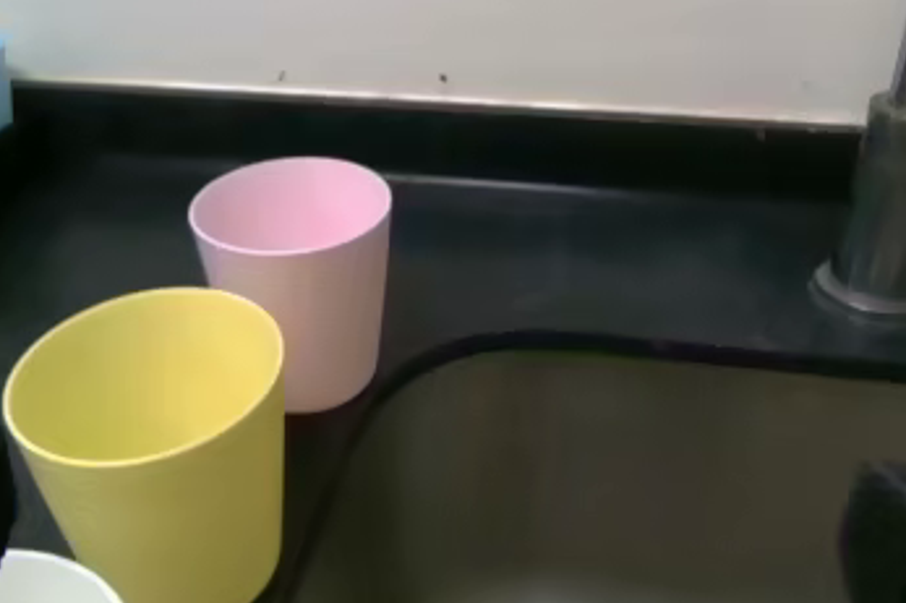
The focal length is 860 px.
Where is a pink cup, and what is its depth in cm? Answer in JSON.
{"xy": [288, 217], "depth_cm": 34.7}
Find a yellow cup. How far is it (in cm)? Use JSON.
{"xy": [144, 400], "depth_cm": 27.4}
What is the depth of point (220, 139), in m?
0.522
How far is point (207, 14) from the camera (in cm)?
50.2
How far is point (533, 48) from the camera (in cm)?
47.4
